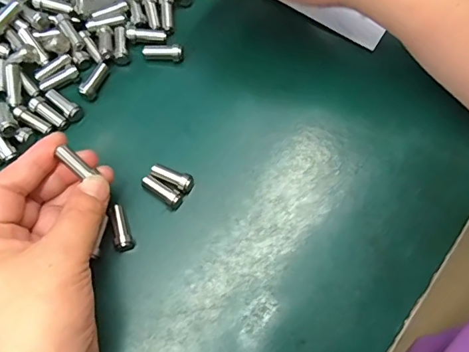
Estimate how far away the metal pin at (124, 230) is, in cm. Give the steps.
Edge pixels: (112, 205), (126, 251)
Actual size ≈ 2.8 cm
Size in pixels = √((126 − 112)² + (251 − 205)²) = 48 px
Focal length ≈ 460 px
Depth = focal length × actual size / size in pixels = 460 × 2.8 / 48 = 26.8 cm
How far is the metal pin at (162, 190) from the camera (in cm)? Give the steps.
Edge pixels: (143, 177), (179, 205)
Actual size ≈ 2.8 cm
Size in pixels = √((179 − 143)² + (205 − 177)²) = 46 px
Depth = focal length × actual size / size in pixels = 460 × 2.8 / 46 = 28.0 cm
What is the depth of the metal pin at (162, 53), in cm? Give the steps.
Edge pixels: (141, 52), (183, 52)
Actual size ≈ 2.9 cm
Size in pixels = 183 − 141 = 42 px
Depth = focal length × actual size / size in pixels = 460 × 2.9 / 42 = 31.8 cm
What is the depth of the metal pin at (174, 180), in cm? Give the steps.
Edge pixels: (153, 165), (192, 187)
Actual size ≈ 2.8 cm
Size in pixels = √((192 − 153)² + (187 − 165)²) = 45 px
Depth = focal length × actual size / size in pixels = 460 × 2.8 / 45 = 28.6 cm
